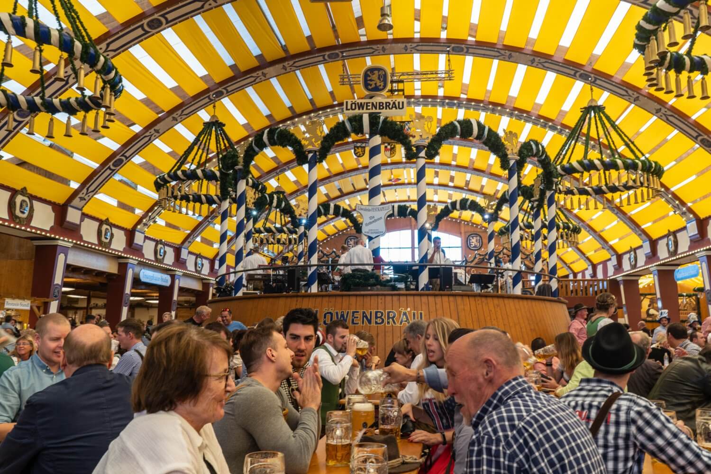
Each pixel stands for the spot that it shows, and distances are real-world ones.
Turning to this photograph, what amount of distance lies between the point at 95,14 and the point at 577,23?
1093cm

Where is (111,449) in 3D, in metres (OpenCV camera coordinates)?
(-0.53, 0.46, 1.15)

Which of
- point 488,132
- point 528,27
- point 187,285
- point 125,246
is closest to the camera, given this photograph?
point 488,132

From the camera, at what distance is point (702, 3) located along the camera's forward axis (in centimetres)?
520

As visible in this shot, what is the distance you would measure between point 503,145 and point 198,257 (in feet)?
51.3

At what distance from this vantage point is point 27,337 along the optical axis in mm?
4992

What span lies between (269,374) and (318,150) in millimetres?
8961

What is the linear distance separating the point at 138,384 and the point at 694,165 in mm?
18403

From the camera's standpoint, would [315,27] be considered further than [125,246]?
No

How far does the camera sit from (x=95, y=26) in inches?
444

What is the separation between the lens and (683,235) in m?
18.0

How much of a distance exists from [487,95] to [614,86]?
412 centimetres

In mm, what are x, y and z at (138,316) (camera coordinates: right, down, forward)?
(-10903, 4016, 26750)

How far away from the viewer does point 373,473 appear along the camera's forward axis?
1420 mm

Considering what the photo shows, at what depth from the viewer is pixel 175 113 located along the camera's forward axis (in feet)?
49.5

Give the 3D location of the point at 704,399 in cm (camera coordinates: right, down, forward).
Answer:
(210, 98, 321)

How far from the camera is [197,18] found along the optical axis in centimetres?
1223

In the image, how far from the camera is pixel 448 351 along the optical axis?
4.91 ft

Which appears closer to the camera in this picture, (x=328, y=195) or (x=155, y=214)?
(x=155, y=214)

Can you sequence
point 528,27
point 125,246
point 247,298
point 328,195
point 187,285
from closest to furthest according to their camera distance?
point 247,298
point 528,27
point 125,246
point 187,285
point 328,195

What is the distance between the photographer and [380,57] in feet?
52.6

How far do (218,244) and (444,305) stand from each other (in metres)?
18.2
